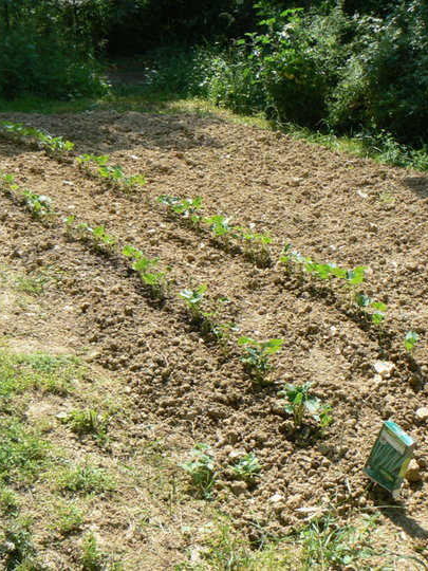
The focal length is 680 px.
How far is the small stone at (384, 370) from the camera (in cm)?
381.2
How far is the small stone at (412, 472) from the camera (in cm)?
315.0
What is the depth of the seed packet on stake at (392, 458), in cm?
291.4
